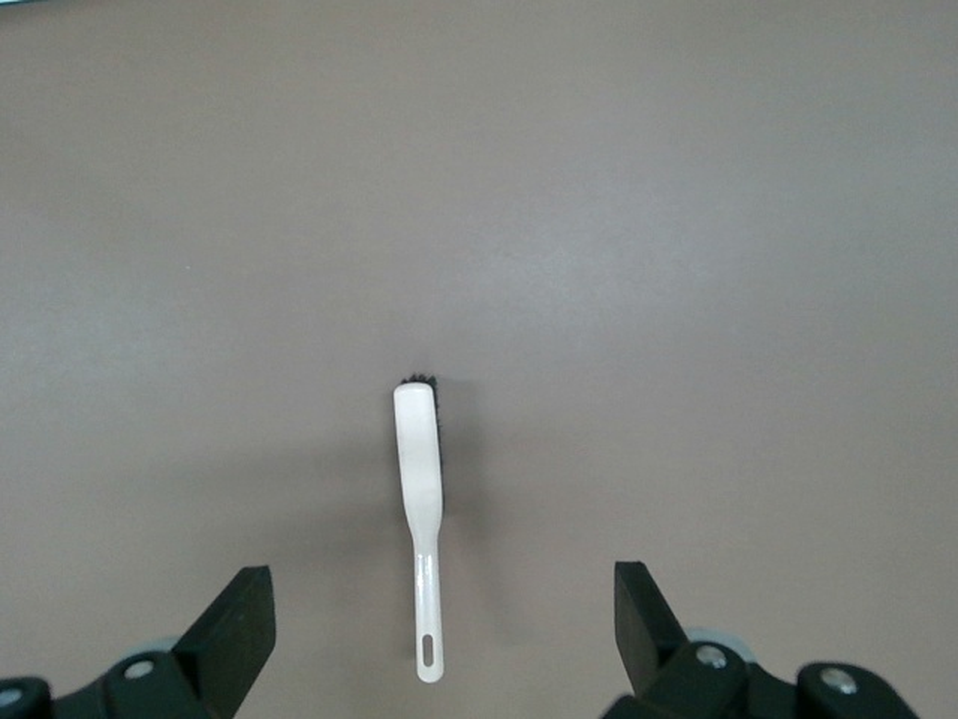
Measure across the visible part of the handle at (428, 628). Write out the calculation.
Physical size ≈ 11.3 cm
Endpoints: (425, 553), (431, 682)
Size in pixels = √((431 − 425)² + (682 − 553)²) = 129 px
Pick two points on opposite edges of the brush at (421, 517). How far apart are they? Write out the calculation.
Physical size ≈ 28.1 cm
Endpoints: (414, 376), (431, 681)
Size in pixels = √((431 − 414)² + (681 − 376)²) = 305 px
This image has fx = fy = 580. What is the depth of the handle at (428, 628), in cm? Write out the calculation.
Depth = focal length × physical size / size in pixels = 580 × 11.3 / 129 = 50.8 cm
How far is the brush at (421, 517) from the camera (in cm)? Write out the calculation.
Depth = focal length × physical size / size in pixels = 580 × 28.1 / 305 = 53.4 cm
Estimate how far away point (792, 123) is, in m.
0.572
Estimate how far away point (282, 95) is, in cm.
58.8
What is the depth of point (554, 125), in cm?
58.0
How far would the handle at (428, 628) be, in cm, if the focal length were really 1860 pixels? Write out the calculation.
Depth = focal length × physical size / size in pixels = 1860 × 11.3 / 129 = 162.9 cm
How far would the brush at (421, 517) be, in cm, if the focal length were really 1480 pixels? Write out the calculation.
Depth = focal length × physical size / size in pixels = 1480 × 28.1 / 305 = 136.4 cm
